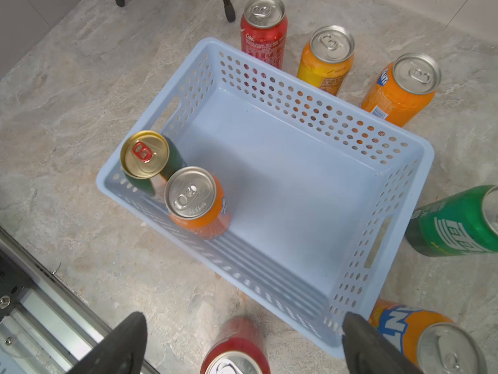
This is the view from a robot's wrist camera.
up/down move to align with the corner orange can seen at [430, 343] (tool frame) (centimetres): down by 10.1
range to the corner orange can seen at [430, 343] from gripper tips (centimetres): 19.7
